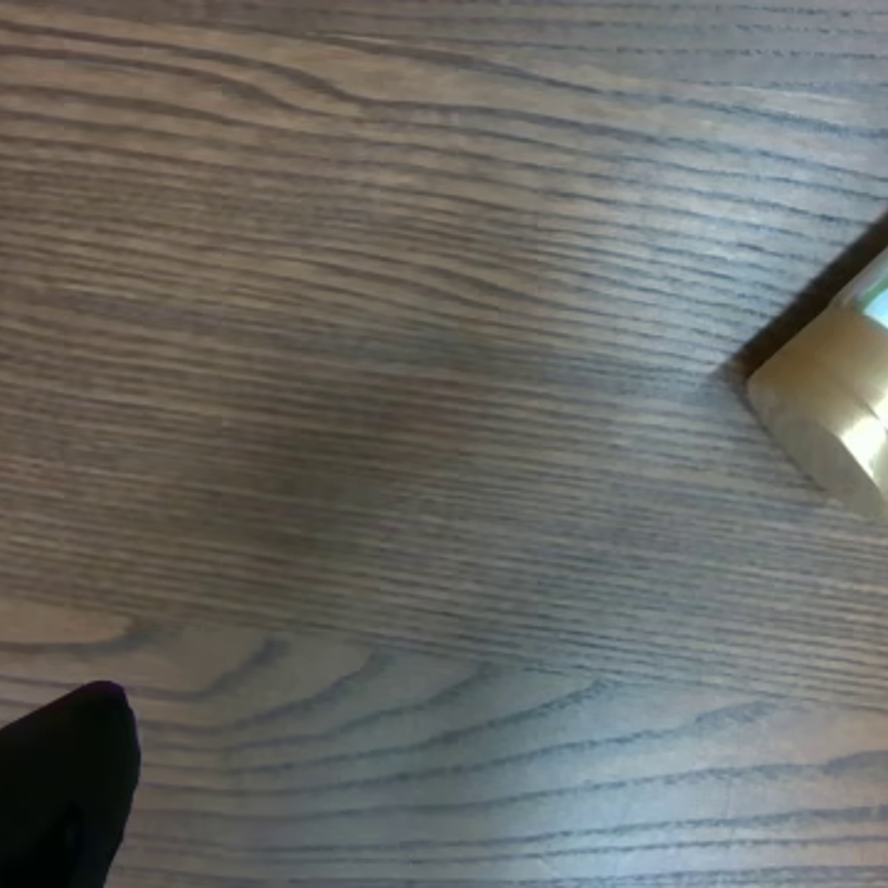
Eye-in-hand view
**Question:** Measure the sideways offset of the cap from the jaws.
**Answer:** right by 6.8 cm

**Question:** If the hand keeps moving straight where it points, how far until the fingertips are level with the cap?
**Answer:** 8.6 cm

